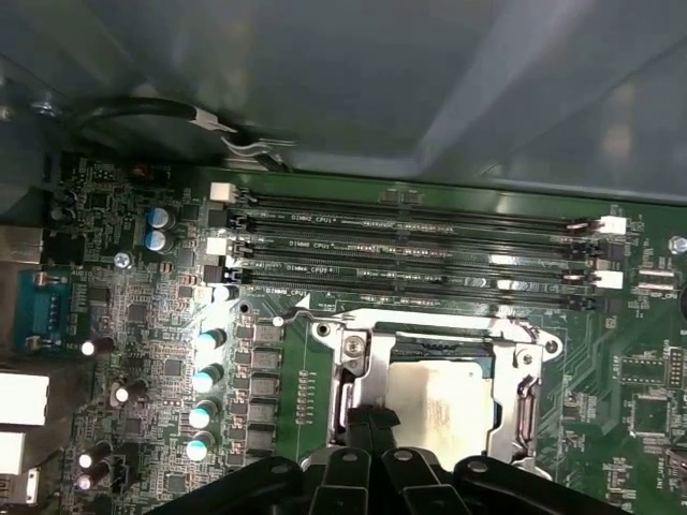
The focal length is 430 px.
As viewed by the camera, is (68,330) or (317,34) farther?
(68,330)

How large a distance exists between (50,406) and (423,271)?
14.3 cm

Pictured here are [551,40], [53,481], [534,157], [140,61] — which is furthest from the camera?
[53,481]

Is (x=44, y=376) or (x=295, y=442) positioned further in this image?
(x=295, y=442)

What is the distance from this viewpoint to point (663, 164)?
133 mm

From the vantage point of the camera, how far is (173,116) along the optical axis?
121 mm

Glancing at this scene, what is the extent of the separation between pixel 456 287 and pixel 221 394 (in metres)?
0.10

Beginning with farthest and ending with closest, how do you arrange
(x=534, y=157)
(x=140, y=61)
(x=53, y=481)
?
(x=53, y=481) > (x=534, y=157) > (x=140, y=61)

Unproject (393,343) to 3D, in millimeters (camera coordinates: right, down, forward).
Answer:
(21, 32, 167)

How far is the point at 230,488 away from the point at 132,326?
9.8 cm

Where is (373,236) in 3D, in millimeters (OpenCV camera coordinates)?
(13, -10, 172)

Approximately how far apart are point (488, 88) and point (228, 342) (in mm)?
130

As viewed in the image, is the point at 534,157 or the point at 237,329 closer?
the point at 534,157

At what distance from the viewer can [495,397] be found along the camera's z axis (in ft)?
0.55

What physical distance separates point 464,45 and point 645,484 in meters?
0.19

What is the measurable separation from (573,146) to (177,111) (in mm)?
115

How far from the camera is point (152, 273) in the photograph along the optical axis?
171 millimetres

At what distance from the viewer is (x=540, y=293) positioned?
173 millimetres

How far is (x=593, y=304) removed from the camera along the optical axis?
0.16m

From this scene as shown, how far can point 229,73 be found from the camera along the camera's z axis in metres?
0.10

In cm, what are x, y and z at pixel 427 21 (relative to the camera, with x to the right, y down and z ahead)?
(1.5, -4.3, 7.5)

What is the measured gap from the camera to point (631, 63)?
3.08 inches

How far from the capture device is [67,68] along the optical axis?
3.94 inches
